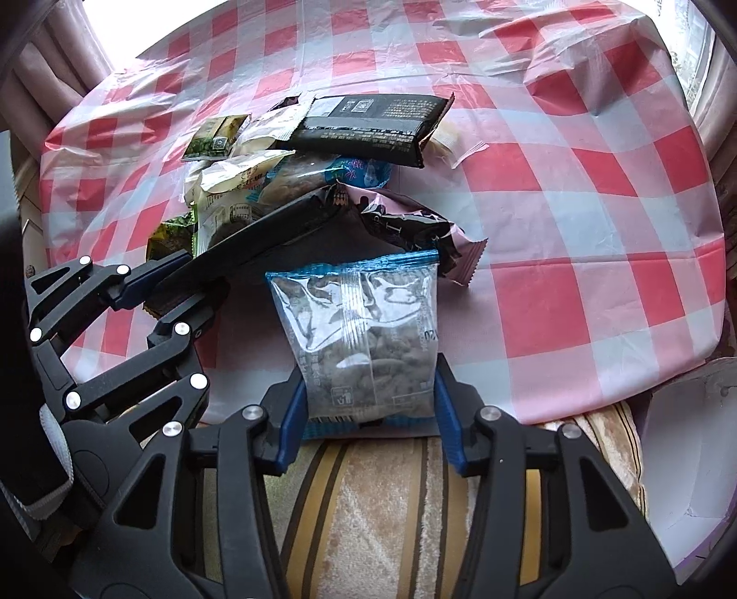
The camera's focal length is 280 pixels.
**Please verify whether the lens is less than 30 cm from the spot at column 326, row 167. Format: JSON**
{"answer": true}

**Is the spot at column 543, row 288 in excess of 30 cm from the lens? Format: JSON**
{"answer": false}

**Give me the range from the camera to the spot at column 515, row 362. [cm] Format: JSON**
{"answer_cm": 12.9}

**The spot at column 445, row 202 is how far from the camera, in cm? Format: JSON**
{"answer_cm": 17.7}

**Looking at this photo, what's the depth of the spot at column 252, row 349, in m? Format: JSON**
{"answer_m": 0.155}

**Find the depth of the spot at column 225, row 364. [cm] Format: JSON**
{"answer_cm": 15.3}

